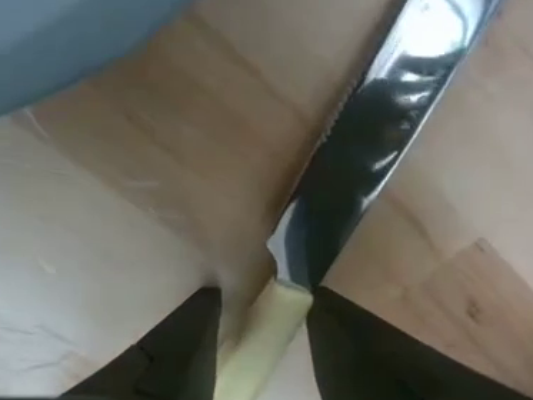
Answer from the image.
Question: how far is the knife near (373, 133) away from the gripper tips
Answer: Around 4.7 centimeters

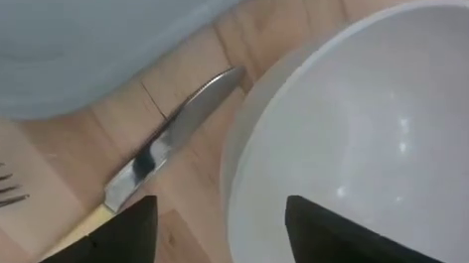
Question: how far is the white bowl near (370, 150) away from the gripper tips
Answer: Around 13.1 centimeters

